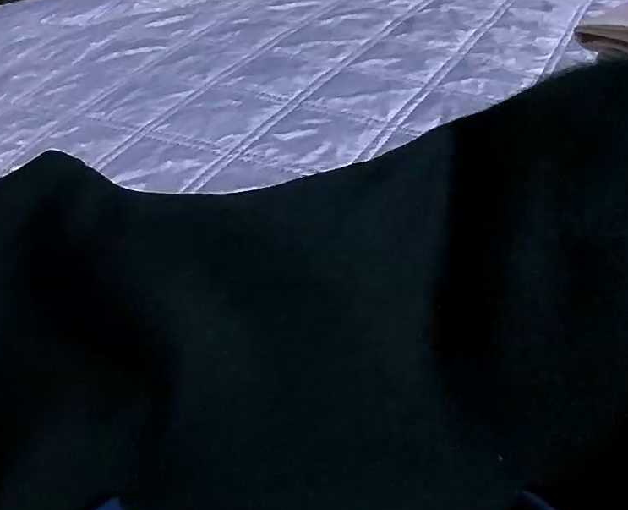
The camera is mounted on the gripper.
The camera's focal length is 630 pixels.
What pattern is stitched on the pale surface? Crisscrossing diagonal double lines
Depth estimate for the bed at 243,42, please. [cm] 33.5 cm
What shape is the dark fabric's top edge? Wavy and curved
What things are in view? A large piece of dark fabric, a pale quilted surface, and part of a beige-brown item at the top right.
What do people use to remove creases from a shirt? An iron
